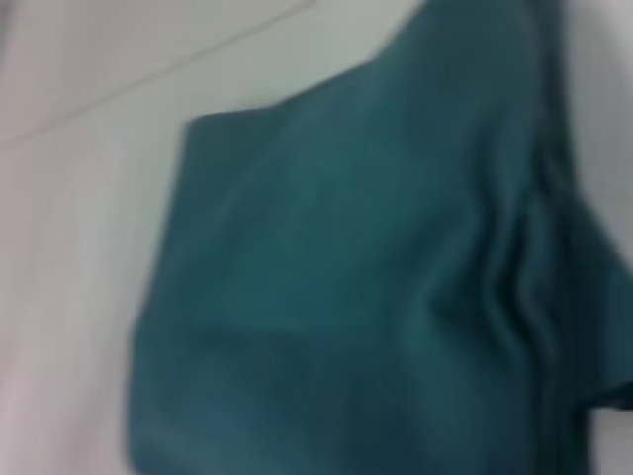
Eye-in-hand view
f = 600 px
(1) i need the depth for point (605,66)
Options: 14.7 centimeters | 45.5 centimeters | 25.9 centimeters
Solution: 25.9 centimeters
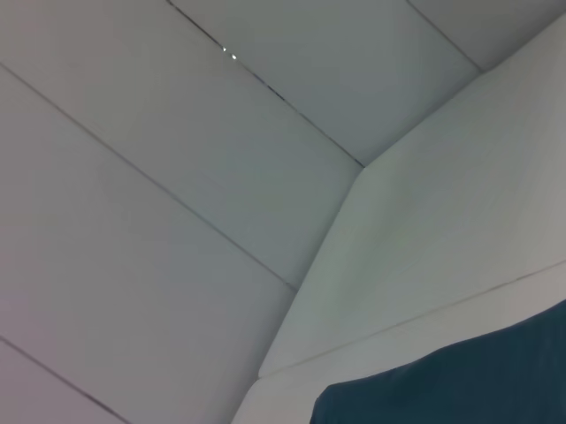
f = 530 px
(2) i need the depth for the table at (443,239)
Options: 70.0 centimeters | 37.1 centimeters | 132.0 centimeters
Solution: 70.0 centimeters
